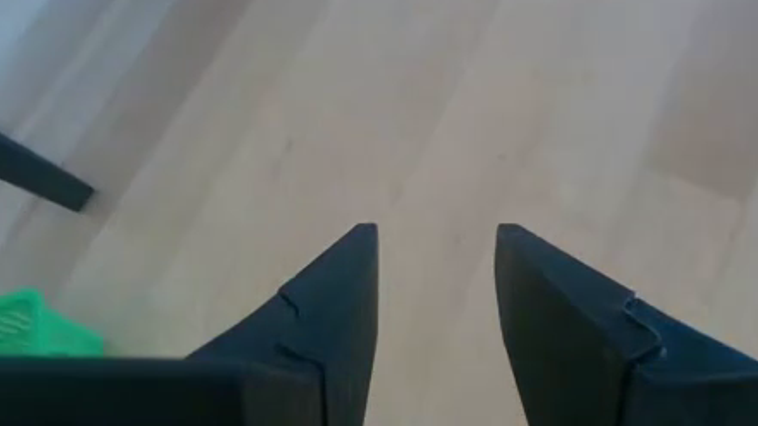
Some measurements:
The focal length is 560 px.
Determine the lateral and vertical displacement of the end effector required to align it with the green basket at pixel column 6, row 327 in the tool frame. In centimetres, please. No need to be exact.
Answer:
17 centimeters to the left and 10 centimeters down.
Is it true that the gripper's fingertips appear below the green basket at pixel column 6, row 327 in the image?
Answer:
No.
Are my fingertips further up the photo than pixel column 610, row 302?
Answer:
Yes.
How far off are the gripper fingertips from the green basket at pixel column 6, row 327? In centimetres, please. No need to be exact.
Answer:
22 centimeters.
